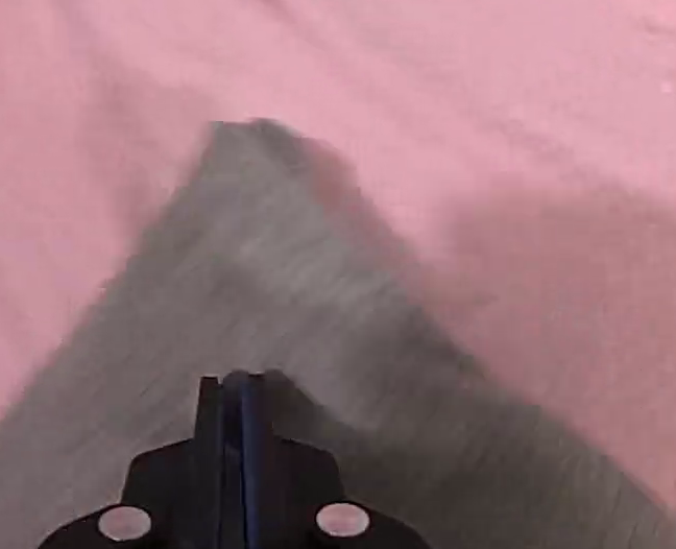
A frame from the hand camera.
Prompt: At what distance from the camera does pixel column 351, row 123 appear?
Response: I'd say 0.214 m.

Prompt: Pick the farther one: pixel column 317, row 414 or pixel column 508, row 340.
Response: I'd go with pixel column 508, row 340.

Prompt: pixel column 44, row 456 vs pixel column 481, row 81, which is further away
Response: My answer is pixel column 481, row 81.

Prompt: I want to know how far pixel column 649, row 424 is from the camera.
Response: 0.186 m from the camera.

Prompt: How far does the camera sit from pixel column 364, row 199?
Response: Maybe 0.206 m.

